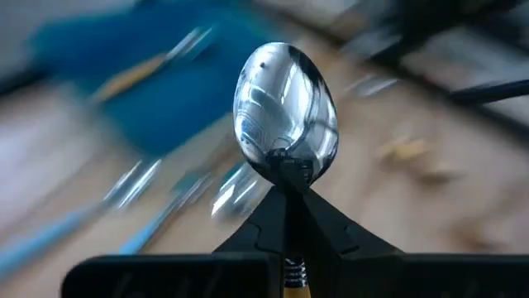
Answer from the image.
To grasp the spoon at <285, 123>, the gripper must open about 4.2 centimeters.
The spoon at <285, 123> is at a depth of 10.6 centimeters.
